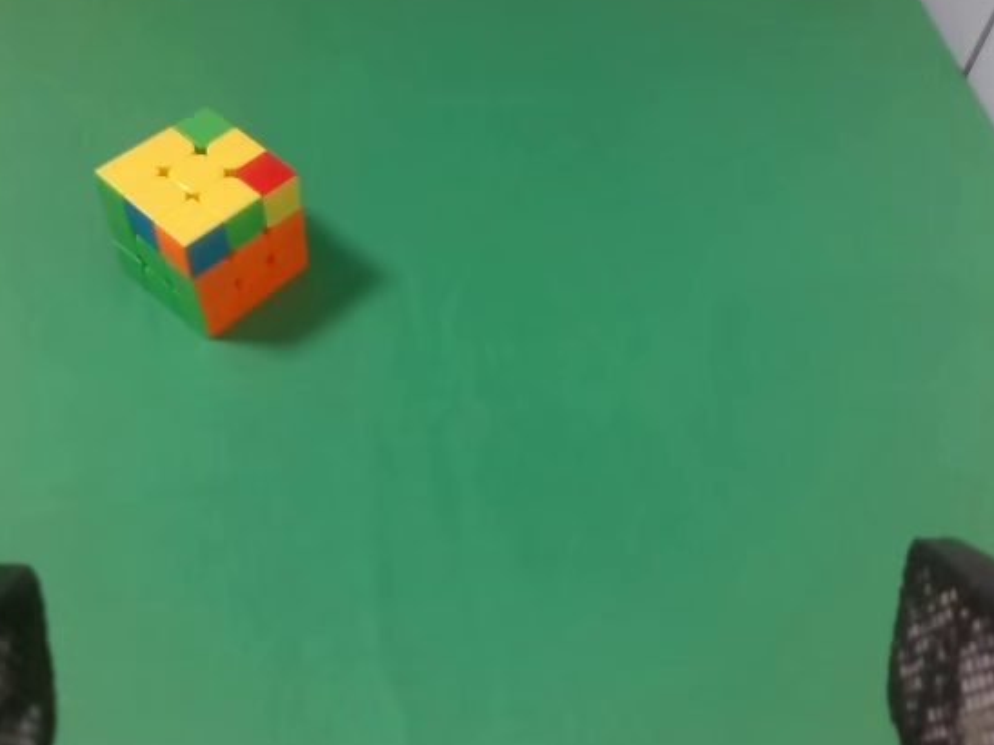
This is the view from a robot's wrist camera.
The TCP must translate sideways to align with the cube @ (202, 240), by 8.4 centimetres to the left.
